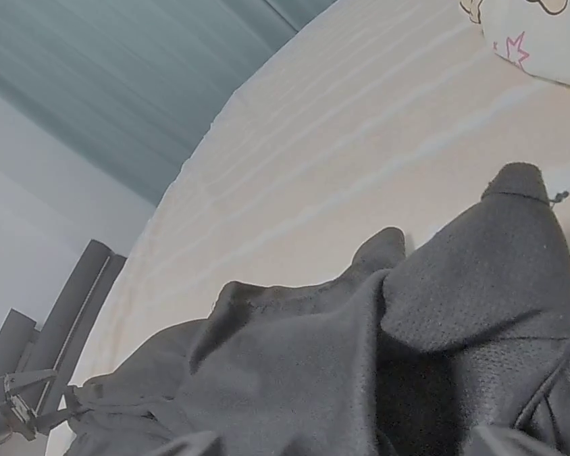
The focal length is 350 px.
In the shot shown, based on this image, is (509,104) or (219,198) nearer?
(509,104)

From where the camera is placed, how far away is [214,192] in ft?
1.849

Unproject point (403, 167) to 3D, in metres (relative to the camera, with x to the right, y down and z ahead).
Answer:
(0.076, -0.040, 0.217)

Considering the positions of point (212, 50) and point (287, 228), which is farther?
point (212, 50)

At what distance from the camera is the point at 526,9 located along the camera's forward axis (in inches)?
6.03

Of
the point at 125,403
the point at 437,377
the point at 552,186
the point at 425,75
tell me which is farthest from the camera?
the point at 125,403

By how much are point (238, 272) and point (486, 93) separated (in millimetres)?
238

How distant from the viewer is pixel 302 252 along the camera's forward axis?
0.819 feet

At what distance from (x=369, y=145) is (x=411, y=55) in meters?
0.130

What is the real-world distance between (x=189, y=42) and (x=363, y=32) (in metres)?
1.429

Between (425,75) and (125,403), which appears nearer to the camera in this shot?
(425,75)

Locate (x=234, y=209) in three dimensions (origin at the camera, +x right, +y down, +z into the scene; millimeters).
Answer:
(-62, -23, 430)

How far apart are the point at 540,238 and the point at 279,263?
20.1 cm

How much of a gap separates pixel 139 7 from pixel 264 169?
65.77 inches

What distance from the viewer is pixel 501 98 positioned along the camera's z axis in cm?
18.1

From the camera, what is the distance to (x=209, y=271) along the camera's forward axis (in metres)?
0.366

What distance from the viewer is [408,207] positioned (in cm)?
19.1

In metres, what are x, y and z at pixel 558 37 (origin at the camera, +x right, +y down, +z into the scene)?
(0.135, -0.102, 0.134)

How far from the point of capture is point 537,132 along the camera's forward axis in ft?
0.481

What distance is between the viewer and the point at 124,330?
1.703 feet

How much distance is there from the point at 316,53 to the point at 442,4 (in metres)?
0.347

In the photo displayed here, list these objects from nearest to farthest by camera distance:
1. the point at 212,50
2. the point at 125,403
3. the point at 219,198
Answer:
the point at 125,403 → the point at 219,198 → the point at 212,50

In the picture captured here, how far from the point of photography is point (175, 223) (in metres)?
0.661
